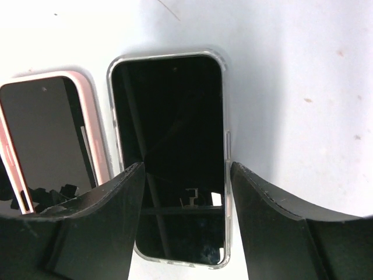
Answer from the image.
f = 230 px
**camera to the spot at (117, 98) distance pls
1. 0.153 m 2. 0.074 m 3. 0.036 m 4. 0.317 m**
1

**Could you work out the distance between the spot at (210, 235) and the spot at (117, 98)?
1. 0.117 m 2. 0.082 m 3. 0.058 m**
1

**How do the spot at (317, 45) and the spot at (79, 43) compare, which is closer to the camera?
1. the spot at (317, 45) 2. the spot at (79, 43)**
1

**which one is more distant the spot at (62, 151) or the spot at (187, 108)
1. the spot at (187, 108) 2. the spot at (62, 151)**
2

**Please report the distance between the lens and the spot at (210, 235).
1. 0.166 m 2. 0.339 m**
1

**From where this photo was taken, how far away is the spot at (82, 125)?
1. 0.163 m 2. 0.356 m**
1

